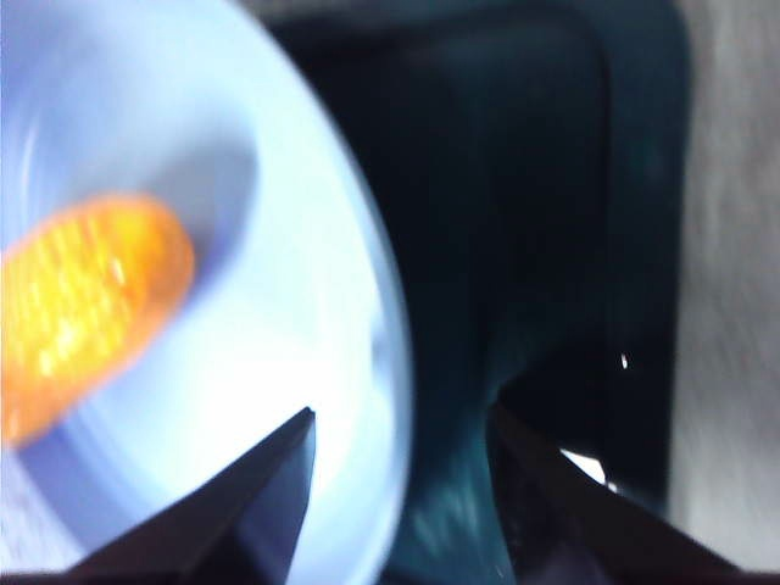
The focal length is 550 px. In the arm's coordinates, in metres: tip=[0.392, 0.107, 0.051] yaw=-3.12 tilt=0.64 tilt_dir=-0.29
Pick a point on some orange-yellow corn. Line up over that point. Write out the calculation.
Orange-yellow corn: at (93, 283)
Where the gripper would land: (436, 403)
Gap right in the image ≈ -0.069 m
Gap up in the image ≈ 0.029 m
Image right, in the arm's axes = (cos(yaw), sin(yaw)) = (cos(-3.12), sin(-3.12)) = (-1.000, -0.022)
Image up, in the arm's axes = (-sin(yaw), cos(yaw)) = (0.022, -1.000)
Move = gap right · image right + gap up · image up = -0.069 · (-1.000, -0.022) + 0.029 · (0.022, -1.000) = (0.070, -0.027) m
Target = tip + move = (0.392, 0.107) + (0.070, -0.027) = (0.462, 0.080) m
Length of the move = √(0.070² + (-0.027)²) = 0.075 m
Lined up to begin with (within 0.02 m)? 0.075 ≥ 0.02, so no
